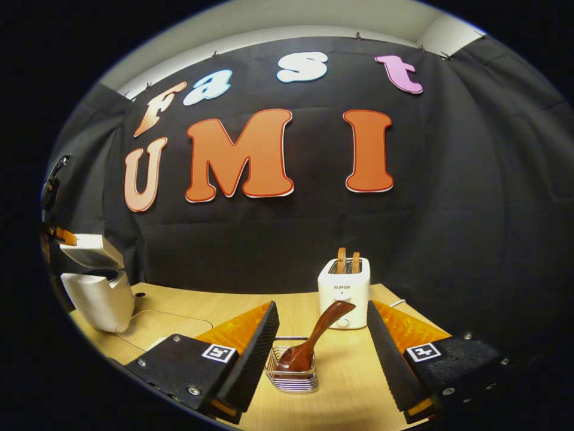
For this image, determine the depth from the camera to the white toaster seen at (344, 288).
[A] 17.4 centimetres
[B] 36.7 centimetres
[B] 36.7 centimetres
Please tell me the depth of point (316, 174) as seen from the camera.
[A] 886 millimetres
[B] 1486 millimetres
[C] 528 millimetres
[C] 528 millimetres
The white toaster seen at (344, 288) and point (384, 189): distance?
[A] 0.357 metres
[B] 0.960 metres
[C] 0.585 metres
[A] 0.357 metres
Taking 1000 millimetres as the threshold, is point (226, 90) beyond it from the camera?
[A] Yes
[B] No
[B] No
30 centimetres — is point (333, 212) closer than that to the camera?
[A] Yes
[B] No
[B] No
